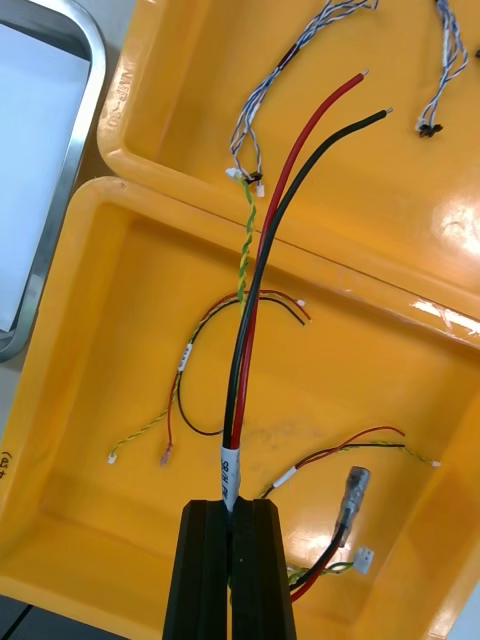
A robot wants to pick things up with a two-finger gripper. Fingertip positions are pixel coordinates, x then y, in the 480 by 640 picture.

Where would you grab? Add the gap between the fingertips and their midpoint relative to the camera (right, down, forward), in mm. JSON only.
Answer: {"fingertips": [[332, 118], [354, 151]], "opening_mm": 27, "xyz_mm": [76, -126, 266]}

